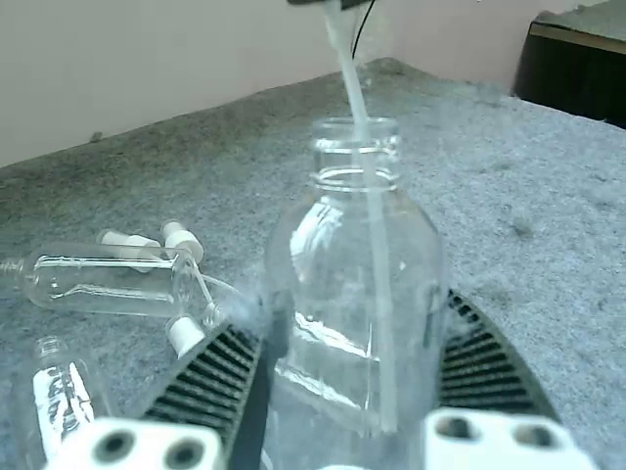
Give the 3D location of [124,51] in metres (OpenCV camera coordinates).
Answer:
(-0.183, -0.178, 0.433)

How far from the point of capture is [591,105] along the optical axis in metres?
1.10

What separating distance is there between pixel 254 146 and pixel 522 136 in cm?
29.7

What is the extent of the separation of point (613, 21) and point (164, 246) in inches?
47.20

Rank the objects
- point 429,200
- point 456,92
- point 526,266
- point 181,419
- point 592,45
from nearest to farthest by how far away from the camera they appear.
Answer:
1. point 181,419
2. point 526,266
3. point 429,200
4. point 456,92
5. point 592,45

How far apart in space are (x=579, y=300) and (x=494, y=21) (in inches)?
30.97

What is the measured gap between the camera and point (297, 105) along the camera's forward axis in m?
0.55

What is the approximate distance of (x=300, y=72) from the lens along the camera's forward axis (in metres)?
0.60

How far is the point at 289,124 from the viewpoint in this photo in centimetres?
49.9

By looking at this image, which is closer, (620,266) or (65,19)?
(620,266)

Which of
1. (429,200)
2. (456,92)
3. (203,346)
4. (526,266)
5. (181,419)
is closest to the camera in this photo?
(181,419)

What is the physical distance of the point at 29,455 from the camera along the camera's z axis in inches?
7.84

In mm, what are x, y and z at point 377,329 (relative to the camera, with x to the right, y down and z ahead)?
(15, 22, 103)

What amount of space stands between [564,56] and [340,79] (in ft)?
2.62

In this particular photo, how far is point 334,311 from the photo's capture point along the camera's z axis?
0.10 meters

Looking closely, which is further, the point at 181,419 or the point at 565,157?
the point at 565,157

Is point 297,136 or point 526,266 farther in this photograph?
point 297,136

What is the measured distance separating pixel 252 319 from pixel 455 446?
5.7cm

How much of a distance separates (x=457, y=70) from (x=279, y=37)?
18.35 inches

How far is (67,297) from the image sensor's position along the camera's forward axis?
0.28 m

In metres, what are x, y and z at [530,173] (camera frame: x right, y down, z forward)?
(0.209, -0.058, 0.425)

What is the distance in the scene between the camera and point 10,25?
0.36m

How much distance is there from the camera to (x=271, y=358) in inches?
4.35
